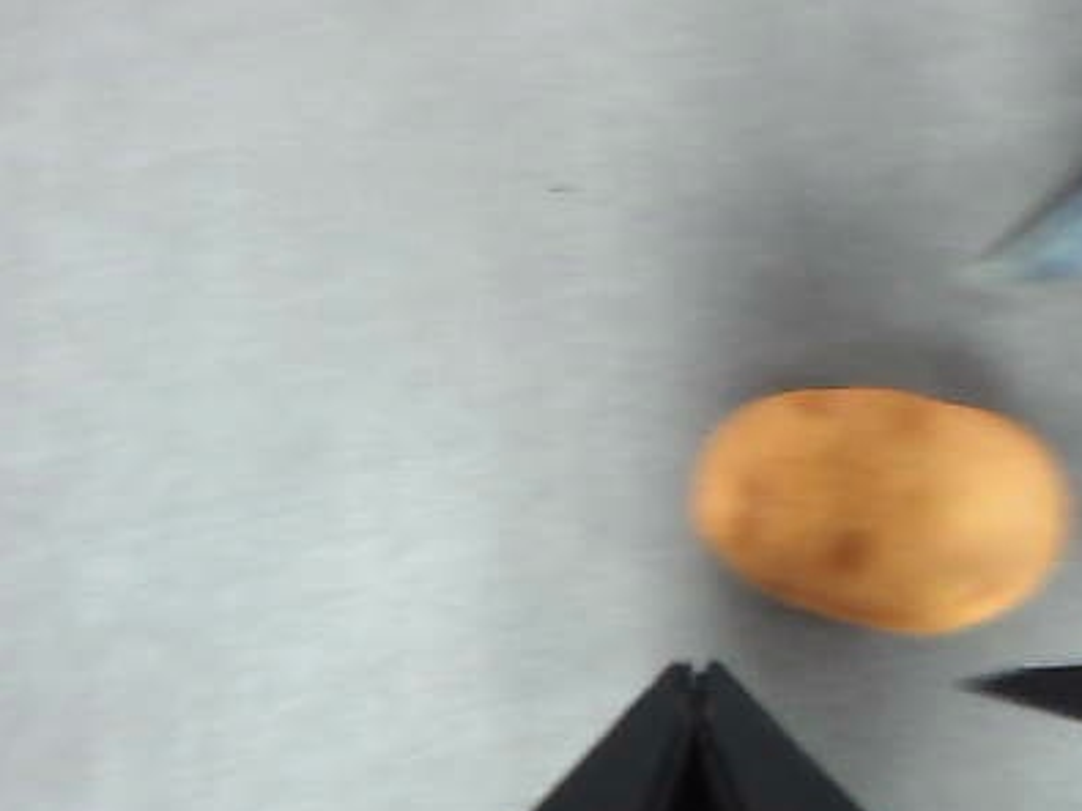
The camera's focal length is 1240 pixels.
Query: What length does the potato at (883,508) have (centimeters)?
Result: 10 cm end to end.
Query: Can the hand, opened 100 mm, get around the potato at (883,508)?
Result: Yes.
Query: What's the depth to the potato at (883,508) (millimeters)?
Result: Around 301 mm.
